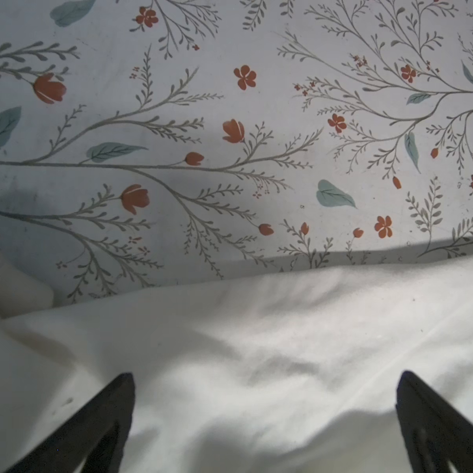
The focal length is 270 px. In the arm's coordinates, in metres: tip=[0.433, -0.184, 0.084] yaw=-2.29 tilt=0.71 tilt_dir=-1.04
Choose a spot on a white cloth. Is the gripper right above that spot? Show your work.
White cloth: at (265, 363)
Spot straight below the gripper: (233, 355)
Gap right in the picture ≈ 0.019 m
Gap up in the picture ≈ -0.005 m
Picture right, in the arm's axes = (cos(yaw), sin(yaw)) = (cos(-2.29), sin(-2.29)) = (-0.659, -0.752)
Picture up, in the arm's axes = (-sin(yaw), cos(yaw)) = (0.752, -0.659)
Move = gap right × picture right + gap up × picture up = 0.019 × (-0.659, -0.752) + (-0.005) × (0.752, -0.659) = (-0.016, -0.011) m
New position = tip + move = (0.433, -0.184) + (-0.016, -0.011) = (0.417, -0.195) m
Distance to move = √((-0.016)² + (-0.011)²) = 0.019 m
Lined up (within 0.02 m)? 0.019 < 0.02, so yes
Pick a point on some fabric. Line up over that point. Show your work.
Fabric: at (147, 143)
Spot straight below the gripper: (233, 355)
Gap right in the picture ≈ -0.055 m
Gap up in the picture ≈ 0.116 m
Picture right, in the arm's axes = (cos(yaw), sin(yaw)) = (cos(-2.29), sin(-2.29)) = (-0.659, -0.752)
Picture up, in the arm's axes = (-sin(yaw), cos(yaw)) = (0.752, -0.659)
Move = gap right × picture right + gap up × picture up = -0.055 × (-0.659, -0.752) + 0.116 × (0.752, -0.659) = (0.123, -0.035) m
New position = tip + move = (0.433, -0.184) + (0.123, -0.035) = (0.556, -0.219) m
Distance to move = √(0.123² + (-0.035)²) = 0.128 m
Already lined up (within 0.02 m)? 0.128 ≥ 0.02, so no
